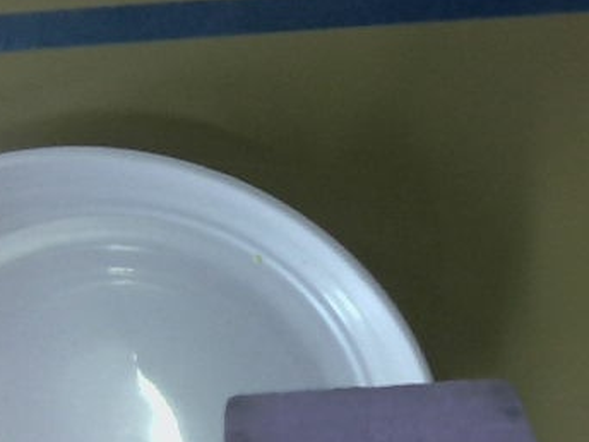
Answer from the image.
**Question:** Between the spot at column 297, row 115 and the spot at column 65, row 19, how far is it in mm?
**Answer:** The direct distance between the spot at column 65, row 19 and the spot at column 297, row 115 works out to 68 mm.

**Question:** Camera distance of the spot at column 206, row 199 in mm?
**Answer:** The distance between the camera and the spot at column 206, row 199 comes out to 219 mm.

**Question:** Now find how far the spot at column 21, row 127 is from the spot at column 483, row 319. (in mm)
**Answer:** Taking depth into account, the spot at column 483, row 319 and the spot at column 21, row 127 are 149 mm apart.

**Question:** please estimate depth for the spot at column 230, row 286
(in mm)
**Answer:** The spot at column 230, row 286 is at a depth of 236 mm.

